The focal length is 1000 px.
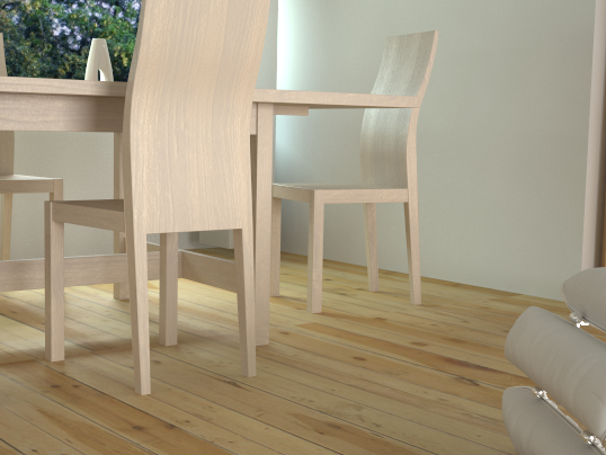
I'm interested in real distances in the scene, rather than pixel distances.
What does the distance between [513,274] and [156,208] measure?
2093 mm

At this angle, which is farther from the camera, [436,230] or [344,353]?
[436,230]

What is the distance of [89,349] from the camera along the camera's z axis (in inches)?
113

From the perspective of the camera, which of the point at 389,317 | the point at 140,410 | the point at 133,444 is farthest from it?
the point at 389,317

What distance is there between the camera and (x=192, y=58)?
7.93 ft

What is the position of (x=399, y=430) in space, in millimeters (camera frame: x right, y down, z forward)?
(209, 442, 2167)

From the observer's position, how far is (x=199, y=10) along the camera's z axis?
2.39m

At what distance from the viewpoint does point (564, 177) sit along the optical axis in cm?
389

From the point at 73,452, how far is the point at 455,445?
0.78 metres

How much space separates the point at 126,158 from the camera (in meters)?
2.39

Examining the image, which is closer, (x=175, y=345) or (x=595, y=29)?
(x=175, y=345)

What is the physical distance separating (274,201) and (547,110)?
1.13 meters

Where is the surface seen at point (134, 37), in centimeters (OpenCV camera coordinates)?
(-92, -104, 547)

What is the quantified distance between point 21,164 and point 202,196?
95.9 inches

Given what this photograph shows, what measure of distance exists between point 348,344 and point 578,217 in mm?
1282

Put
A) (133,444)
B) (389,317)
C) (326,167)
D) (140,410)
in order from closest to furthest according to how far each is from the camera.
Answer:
(133,444) < (140,410) < (389,317) < (326,167)

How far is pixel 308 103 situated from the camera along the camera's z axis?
113 inches

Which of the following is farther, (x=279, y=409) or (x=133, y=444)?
(x=279, y=409)

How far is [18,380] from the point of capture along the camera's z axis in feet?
8.25

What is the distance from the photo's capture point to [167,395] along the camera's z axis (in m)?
2.40

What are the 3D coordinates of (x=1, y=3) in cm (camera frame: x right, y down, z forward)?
(-151, -112, 499)

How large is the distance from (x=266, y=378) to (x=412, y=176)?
52.7 inches

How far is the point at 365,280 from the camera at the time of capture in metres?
4.33
